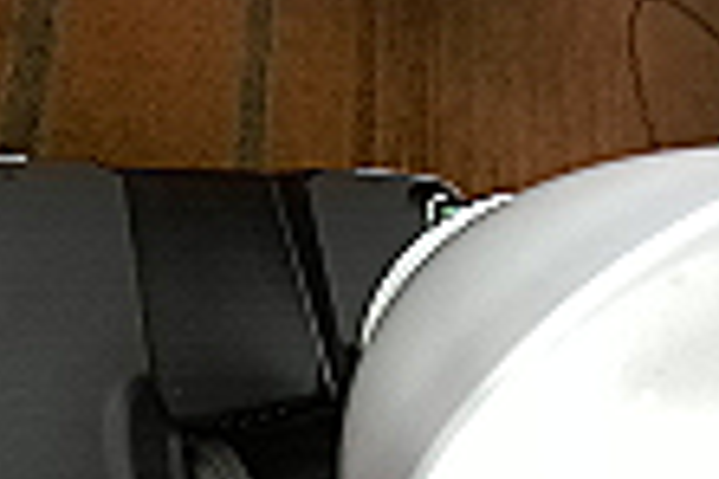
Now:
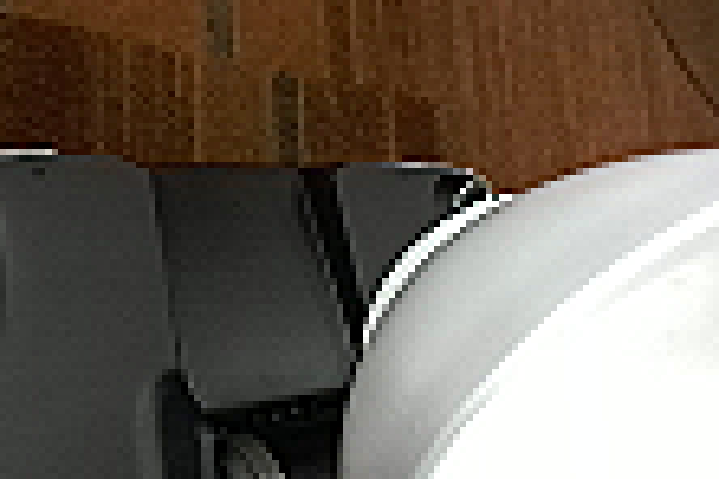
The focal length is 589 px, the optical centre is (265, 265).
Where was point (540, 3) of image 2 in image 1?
[548, 78]
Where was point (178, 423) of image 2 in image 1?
[146, 430]
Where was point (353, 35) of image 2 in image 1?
[366, 84]
